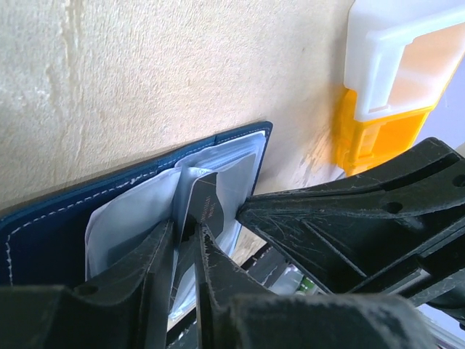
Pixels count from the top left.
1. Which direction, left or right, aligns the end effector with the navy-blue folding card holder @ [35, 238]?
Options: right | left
left
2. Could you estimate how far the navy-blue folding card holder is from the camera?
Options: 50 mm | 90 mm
90 mm
